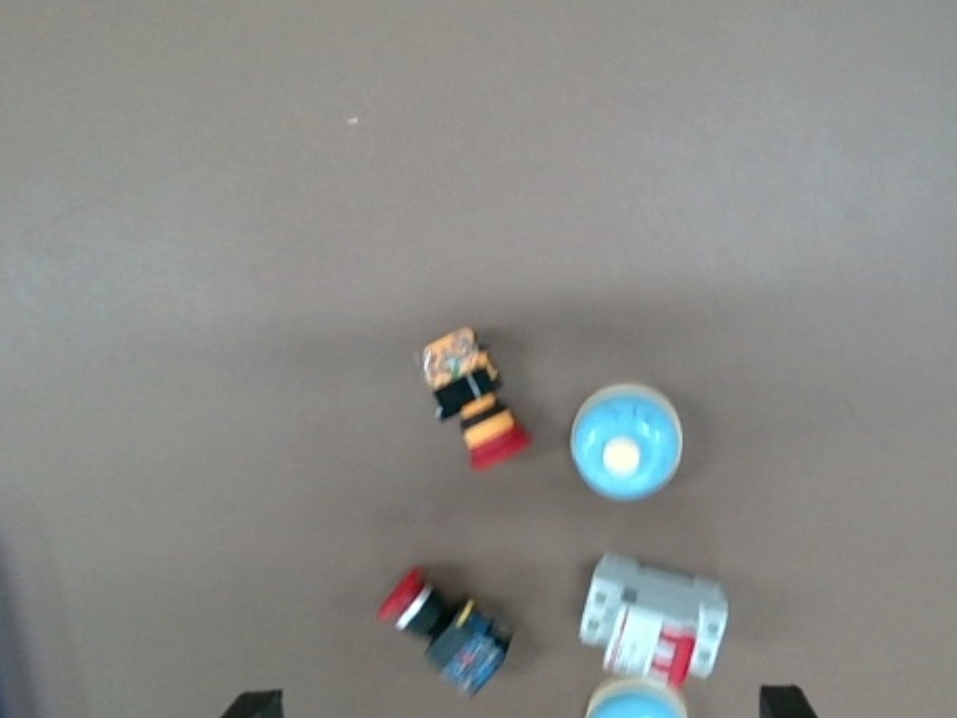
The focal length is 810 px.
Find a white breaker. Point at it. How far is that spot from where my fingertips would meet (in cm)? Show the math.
Where the fingertips would meet: at (521, 702), depth: about 16.4 cm
White breaker: at (660, 623), depth: about 42.5 cm
Ahead = object depth - fingertip depth = 42.5 - 16.4 = 26.1 cm
Right of the fingertips: about 5.6 cm
Down from the fingertips: about 5.3 cm
Distance = sqrt(ahead^2 + right^2 + down^2) = sqrt(26.1^2 + 5.6^2 + 5.3^2) = 27.2 cm
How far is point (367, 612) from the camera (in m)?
0.518
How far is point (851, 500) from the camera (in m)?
0.465
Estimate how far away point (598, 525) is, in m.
0.488
